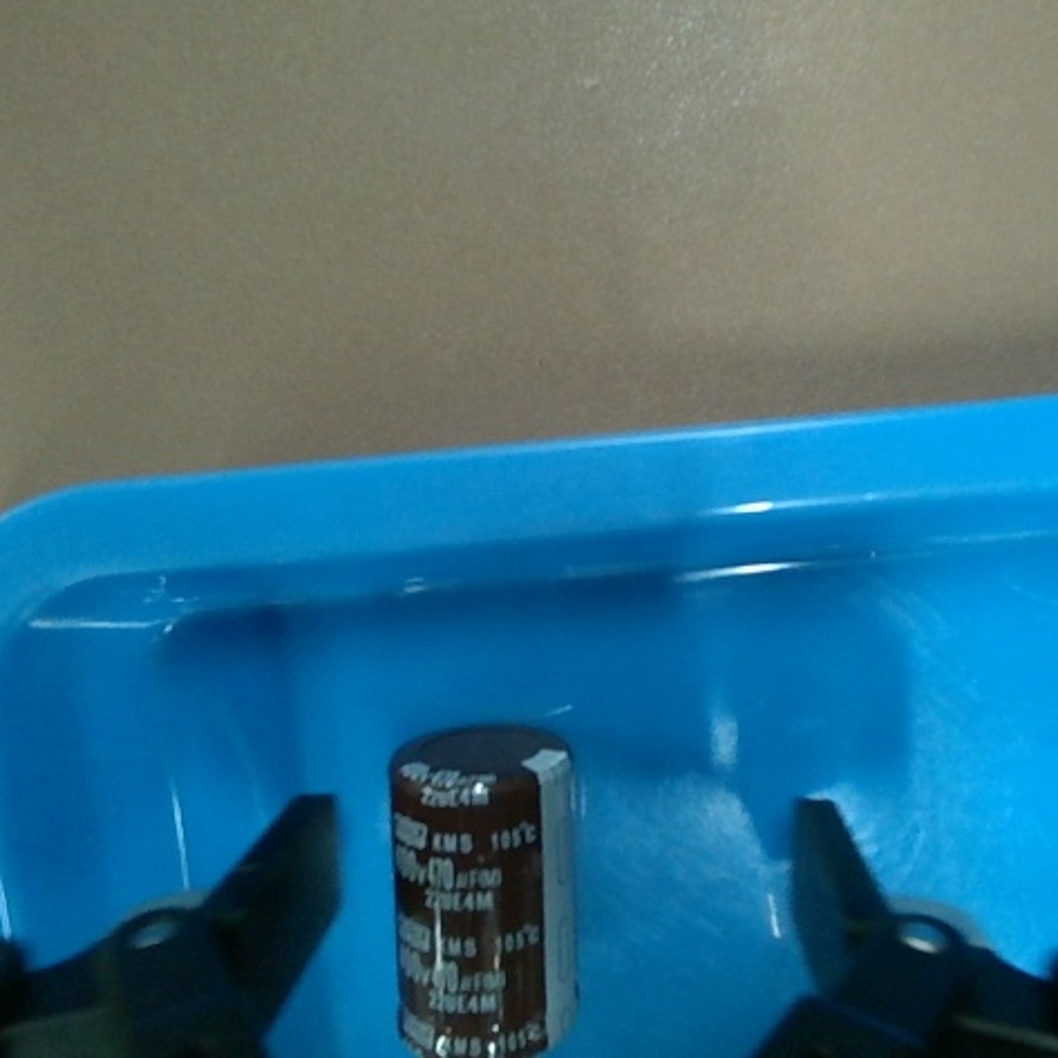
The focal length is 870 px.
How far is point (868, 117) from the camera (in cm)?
14.8
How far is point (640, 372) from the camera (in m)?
0.152
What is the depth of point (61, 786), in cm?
13.9
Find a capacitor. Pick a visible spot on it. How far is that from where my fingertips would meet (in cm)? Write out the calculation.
Where the fingertips would meet: pixel (563, 858), depth: about 16.4 cm
Capacitor: pixel (479, 790), depth: about 12.9 cm
Forward = object depth - fingertip depth = 12.9 - 16.4 = -3.5 cm
Right of the fingertips: about -1.0 cm
Down from the fingertips: about -2.3 cm
Total distance = sqrt(forward^2 + right^2 + down^2) = sqrt((-3.5)^2 + (-1.0)^2 + (-2.3)^2) = 4.3 cm
